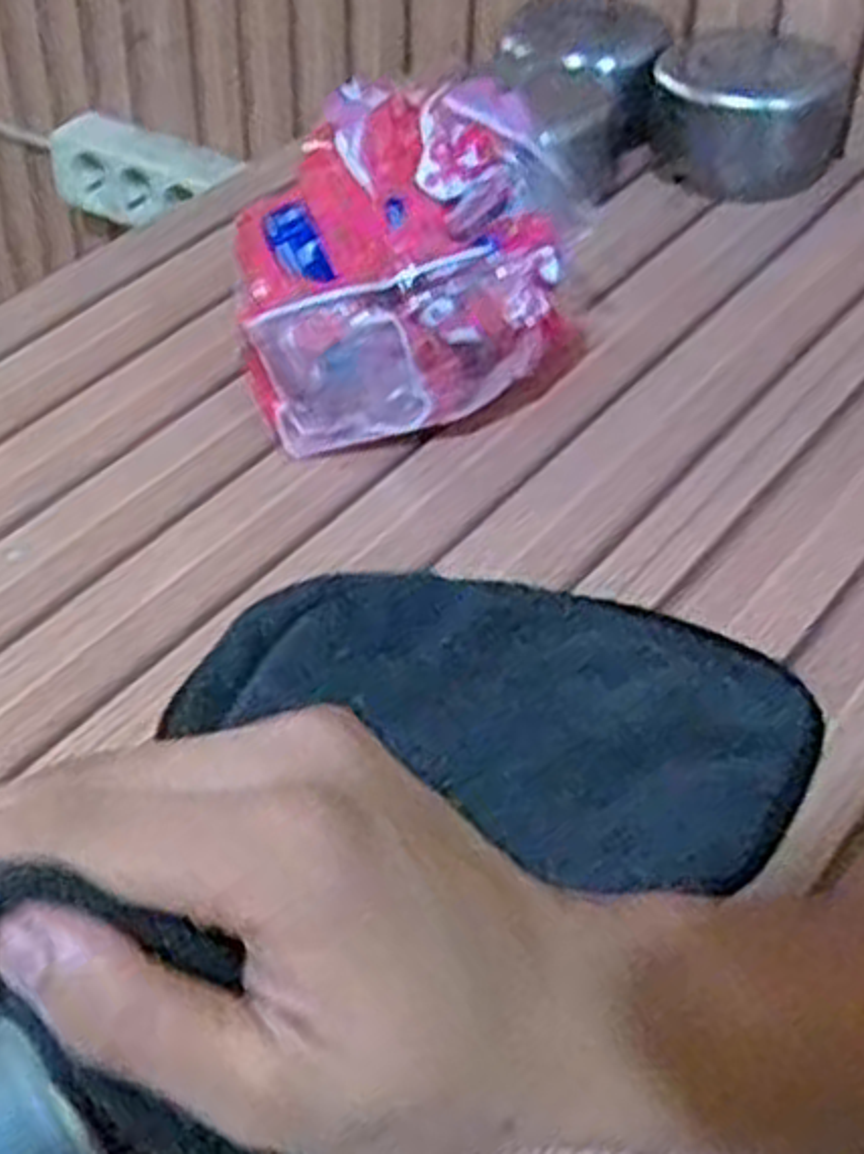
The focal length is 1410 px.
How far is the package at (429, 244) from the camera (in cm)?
53.0
